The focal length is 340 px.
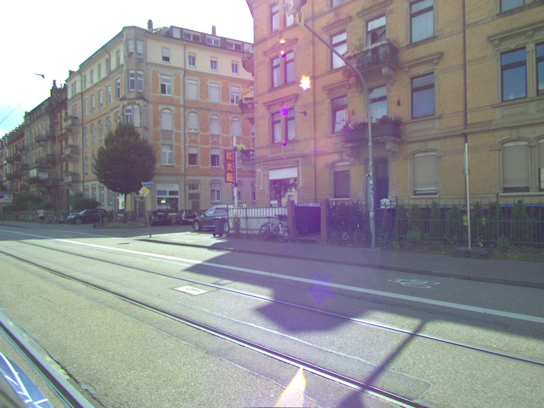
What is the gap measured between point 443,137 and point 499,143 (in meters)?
2.27

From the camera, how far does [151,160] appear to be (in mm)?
31906

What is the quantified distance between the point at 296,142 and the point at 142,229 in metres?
14.7

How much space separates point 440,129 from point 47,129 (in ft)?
204

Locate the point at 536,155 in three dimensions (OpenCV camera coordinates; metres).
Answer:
(10.27, -1.84, 12.82)

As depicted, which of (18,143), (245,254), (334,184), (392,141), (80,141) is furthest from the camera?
(18,143)

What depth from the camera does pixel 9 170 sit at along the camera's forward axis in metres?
76.7

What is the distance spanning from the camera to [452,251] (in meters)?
9.46

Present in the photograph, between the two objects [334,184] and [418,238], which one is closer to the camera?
[418,238]

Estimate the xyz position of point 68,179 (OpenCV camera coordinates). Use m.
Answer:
(-27.62, -3.20, 47.04)

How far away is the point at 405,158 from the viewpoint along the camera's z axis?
53.8ft

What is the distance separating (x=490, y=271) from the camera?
23.7 ft

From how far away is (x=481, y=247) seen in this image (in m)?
8.96

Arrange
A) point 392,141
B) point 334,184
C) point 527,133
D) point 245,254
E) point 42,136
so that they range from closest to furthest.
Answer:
point 245,254
point 527,133
point 392,141
point 334,184
point 42,136

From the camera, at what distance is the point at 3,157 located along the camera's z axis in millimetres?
81449

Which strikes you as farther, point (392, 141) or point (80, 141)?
point (80, 141)

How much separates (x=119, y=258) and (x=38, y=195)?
55098 mm

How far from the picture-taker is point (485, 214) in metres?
9.40

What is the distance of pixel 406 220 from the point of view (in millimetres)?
10746

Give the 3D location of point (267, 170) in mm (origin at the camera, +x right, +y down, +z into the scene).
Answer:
(-256, -2159, 22552)

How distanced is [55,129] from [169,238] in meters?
48.5

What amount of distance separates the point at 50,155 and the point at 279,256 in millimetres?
55862

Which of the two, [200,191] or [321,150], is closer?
[321,150]
